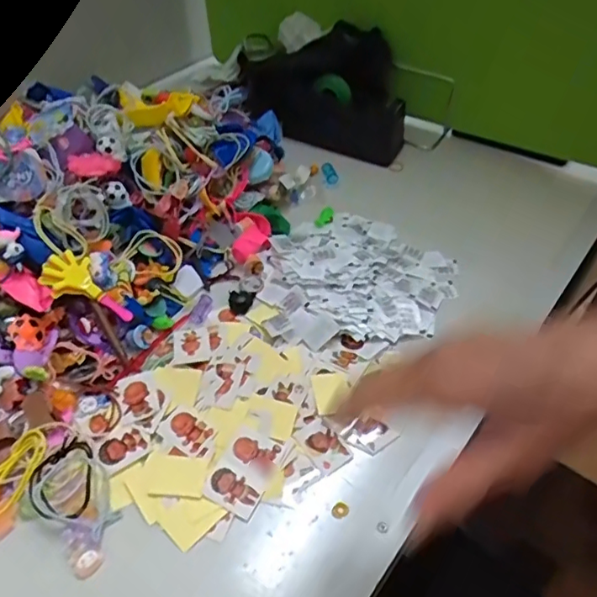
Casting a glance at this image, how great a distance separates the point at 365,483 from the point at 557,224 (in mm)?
601

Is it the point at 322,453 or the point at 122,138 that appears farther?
the point at 122,138

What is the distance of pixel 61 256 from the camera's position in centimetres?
49.9

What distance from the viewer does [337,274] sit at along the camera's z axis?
547 millimetres

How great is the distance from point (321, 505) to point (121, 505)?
144mm

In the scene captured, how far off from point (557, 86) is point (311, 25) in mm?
358

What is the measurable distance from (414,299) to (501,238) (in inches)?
18.59

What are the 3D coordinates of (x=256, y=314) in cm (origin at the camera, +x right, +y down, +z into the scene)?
(-4.0, 1.6, 53.8)

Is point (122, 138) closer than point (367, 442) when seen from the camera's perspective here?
No

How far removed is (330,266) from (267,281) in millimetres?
64

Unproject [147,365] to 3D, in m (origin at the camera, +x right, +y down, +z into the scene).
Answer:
(-0.130, 0.058, 0.488)

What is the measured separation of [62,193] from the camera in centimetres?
49.6

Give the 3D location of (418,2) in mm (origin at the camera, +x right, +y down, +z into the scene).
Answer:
(164, -403, 773)

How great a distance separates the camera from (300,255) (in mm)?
573

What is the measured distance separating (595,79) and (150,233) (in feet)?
1.272

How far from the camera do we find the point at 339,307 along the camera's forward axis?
1.709 ft

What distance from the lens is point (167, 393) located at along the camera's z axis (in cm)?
46.1

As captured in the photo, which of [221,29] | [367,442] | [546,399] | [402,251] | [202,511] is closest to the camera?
[546,399]

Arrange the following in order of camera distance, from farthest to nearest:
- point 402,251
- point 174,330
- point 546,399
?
point 402,251 > point 174,330 > point 546,399

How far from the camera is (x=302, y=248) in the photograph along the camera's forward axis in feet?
1.907

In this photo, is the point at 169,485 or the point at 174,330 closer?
the point at 169,485

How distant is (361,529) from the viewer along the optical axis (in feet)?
1.323

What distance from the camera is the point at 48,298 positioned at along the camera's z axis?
48.5 centimetres
